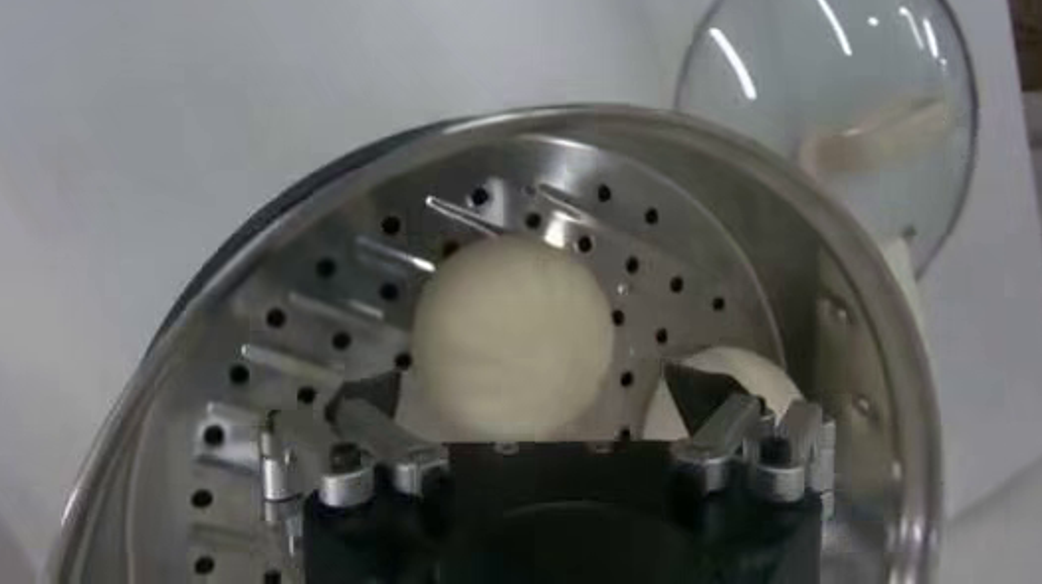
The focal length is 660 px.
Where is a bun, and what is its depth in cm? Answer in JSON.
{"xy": [514, 337], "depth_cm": 23.0}
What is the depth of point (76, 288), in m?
0.34
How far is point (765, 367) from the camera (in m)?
0.29
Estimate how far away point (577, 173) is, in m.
0.27
